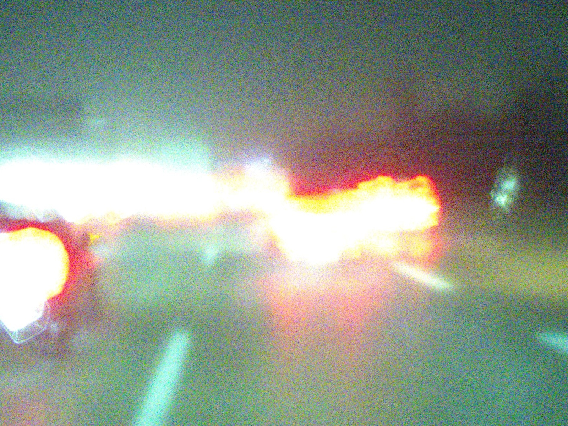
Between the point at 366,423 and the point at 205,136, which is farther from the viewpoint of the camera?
the point at 205,136

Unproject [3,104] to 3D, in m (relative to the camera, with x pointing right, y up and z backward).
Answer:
(-11.13, 4.26, -48.22)

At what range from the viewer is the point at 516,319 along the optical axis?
14068 mm

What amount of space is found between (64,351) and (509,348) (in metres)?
4.19

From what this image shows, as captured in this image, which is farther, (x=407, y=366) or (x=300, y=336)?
(x=300, y=336)

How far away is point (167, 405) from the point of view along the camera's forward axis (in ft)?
28.1

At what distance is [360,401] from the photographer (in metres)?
8.71

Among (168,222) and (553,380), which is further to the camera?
(168,222)

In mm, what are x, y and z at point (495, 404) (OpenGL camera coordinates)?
(1532, -1376, -8810)

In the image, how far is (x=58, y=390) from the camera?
9006 mm

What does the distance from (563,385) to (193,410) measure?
3.19 metres

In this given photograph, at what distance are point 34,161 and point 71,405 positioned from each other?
4112 centimetres

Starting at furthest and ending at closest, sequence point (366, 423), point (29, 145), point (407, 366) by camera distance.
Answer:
point (29, 145)
point (407, 366)
point (366, 423)

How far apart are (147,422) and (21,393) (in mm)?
1436

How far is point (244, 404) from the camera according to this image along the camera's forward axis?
8.56m

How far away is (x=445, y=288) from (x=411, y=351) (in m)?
7.37

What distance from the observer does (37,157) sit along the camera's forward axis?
48626 millimetres

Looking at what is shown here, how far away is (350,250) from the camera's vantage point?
66.3 ft

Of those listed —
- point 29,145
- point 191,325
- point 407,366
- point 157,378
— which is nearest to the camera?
point 157,378

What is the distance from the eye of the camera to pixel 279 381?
955 centimetres

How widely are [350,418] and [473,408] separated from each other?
962 millimetres

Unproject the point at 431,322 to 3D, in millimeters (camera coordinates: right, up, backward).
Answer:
(1681, -1246, -13873)

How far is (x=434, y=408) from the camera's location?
841cm
